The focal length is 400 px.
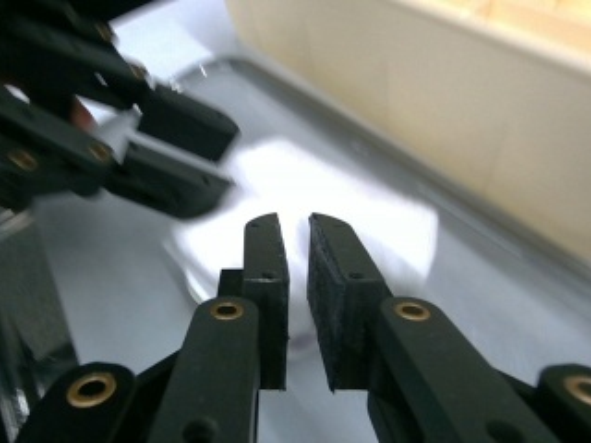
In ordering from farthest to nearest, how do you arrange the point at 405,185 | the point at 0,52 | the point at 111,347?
the point at 405,185 → the point at 111,347 → the point at 0,52

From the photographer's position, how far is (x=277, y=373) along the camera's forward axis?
7.4 cm

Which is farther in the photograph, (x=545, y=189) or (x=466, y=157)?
(x=466, y=157)

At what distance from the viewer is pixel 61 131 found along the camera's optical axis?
11.9cm

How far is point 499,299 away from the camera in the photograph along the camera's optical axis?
0.515 feet

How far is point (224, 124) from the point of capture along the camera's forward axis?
16.6 centimetres

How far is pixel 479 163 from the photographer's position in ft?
0.555

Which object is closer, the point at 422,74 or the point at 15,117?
the point at 15,117

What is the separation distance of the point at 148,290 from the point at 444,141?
0.145 meters

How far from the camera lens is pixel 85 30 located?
154mm

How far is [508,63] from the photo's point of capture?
0.130 meters

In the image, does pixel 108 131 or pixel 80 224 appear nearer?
pixel 80 224

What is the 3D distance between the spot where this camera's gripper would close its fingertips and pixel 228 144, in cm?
7.6

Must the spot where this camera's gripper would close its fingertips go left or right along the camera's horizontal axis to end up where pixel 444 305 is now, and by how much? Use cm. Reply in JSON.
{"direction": "right", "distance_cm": 5.7}

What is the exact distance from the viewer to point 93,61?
14.8 centimetres

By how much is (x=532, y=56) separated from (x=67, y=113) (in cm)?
16.9

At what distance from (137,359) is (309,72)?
0.581 ft

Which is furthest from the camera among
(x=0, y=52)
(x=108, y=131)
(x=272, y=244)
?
(x=108, y=131)

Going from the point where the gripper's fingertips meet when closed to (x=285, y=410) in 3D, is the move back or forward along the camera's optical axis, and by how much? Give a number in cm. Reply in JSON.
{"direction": "forward", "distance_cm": 3.0}

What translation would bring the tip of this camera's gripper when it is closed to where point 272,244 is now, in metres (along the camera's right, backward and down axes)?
(-0.004, 0.028, -0.002)

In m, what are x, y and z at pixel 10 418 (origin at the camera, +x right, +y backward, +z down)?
(-0.108, -0.142, 0.075)

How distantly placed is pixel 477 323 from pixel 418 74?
0.099m

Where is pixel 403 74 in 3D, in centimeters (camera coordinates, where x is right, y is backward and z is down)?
(4.5, -17.2, -6.1)

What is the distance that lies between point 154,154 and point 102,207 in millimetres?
97

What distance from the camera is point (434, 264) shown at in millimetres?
168

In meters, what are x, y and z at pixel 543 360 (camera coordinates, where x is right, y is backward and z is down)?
(0.084, -0.143, 0.047)

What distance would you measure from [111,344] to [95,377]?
4.95 inches
